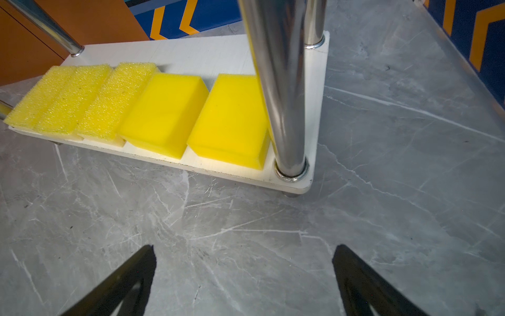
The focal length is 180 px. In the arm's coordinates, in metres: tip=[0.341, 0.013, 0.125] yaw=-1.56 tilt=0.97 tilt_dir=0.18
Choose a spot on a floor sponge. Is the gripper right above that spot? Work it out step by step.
Floor sponge: pixel (156, 127)
Where the gripper would land: (269, 252)
Offset right in the image: about -0.095 m
Offset up in the image: about 0.105 m
Image right, in the arm's axes = (cos(yaw), sin(yaw)) = (cos(-1.56), sin(-1.56)) = (0.011, -1.000)
Image up, in the arm's axes = (-sin(yaw), cos(yaw)) = (1.000, 0.011)
Move = offset right * image right + offset up * image up = -0.095 * (0.011, -1.000) + 0.105 * (1.000, 0.011) = (0.104, 0.096) m
Target = tip + move = (0.341, 0.013) + (0.104, 0.096) = (0.445, 0.109) m
Length of the move = sqrt(0.104^2 + 0.096^2) = 0.142 m
Lined up (within 0.02 m)? 0.142 >= 0.02, so no
